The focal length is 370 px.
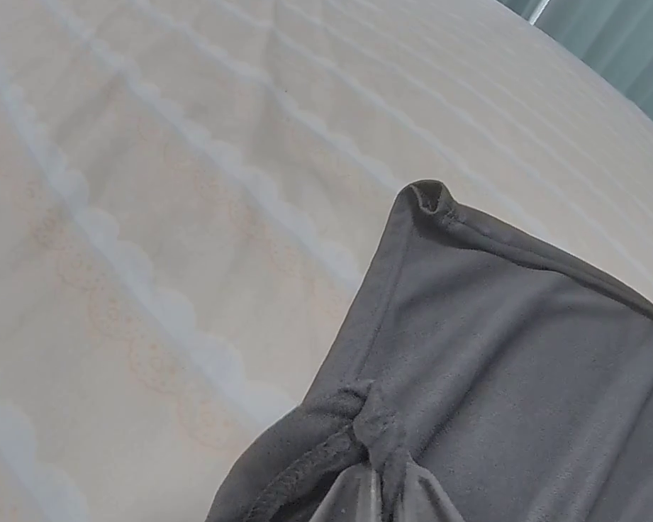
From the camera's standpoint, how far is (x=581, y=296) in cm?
21.5

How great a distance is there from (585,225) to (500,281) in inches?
6.49

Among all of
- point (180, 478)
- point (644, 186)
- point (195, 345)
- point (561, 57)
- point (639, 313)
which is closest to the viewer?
point (180, 478)

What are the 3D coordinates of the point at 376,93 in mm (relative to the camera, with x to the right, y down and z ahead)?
(40, -143, 298)

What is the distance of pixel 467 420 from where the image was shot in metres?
0.145

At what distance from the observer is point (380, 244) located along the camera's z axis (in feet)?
0.643

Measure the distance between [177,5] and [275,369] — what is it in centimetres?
35.4

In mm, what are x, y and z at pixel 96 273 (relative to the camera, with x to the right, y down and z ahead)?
(-99, 4, 148)

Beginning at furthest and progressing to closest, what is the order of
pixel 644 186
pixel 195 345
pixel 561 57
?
pixel 561 57
pixel 644 186
pixel 195 345

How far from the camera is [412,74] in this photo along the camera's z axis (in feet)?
1.140

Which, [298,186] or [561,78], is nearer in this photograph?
[298,186]

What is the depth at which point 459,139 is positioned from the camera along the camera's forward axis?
29.5 centimetres

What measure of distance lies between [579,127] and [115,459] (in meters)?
0.616

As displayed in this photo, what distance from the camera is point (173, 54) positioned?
0.256 meters

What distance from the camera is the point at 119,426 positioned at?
0.386ft

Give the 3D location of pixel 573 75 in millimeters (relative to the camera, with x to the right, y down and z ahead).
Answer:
(535, -428, 661)

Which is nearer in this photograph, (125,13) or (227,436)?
(227,436)

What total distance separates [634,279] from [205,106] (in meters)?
0.372

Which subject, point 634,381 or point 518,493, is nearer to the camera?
point 518,493

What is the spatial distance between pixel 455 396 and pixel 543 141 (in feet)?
1.125

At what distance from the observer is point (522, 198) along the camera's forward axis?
27.0 cm

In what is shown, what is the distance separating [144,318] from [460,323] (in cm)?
14.3

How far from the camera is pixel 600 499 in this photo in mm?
130
